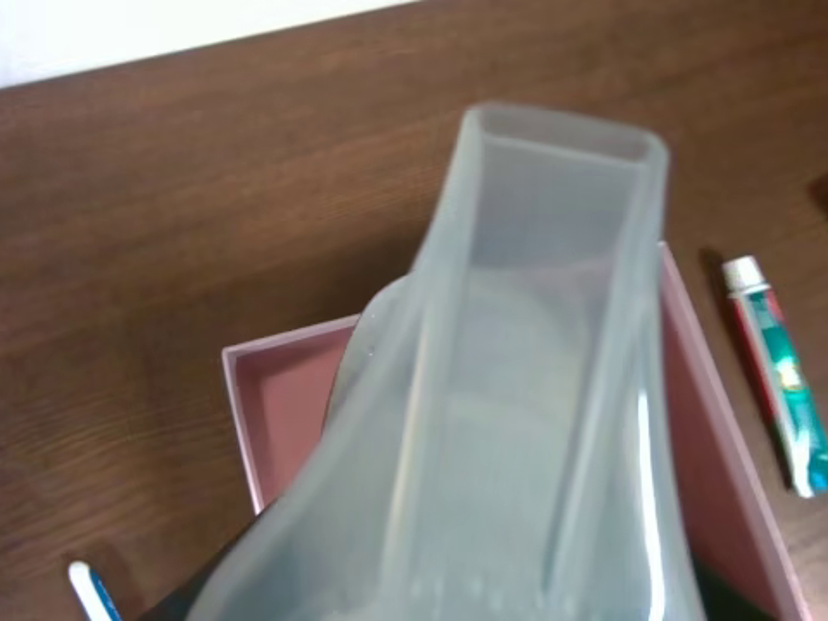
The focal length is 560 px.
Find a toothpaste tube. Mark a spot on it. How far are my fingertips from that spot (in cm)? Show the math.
Where the fingertips would meet: at (453, 510), depth ≈ 9.5 cm
Toothpaste tube: at (811, 457), depth ≈ 32.8 cm
Forward = object depth - fingertip depth = 32.8 - 9.5 = 23.3 cm
Right of the fingertips ≈ 20.9 cm
Down from the fingertips ≈ 5.2 cm
Total distance = sqrt(forward^2 + right^2 + down^2) = sqrt(23.3^2 + 20.9^2 + 5.2^2) = 31.7 cm
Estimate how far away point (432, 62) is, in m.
0.366
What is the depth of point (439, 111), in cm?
35.8
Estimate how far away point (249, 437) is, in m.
0.207
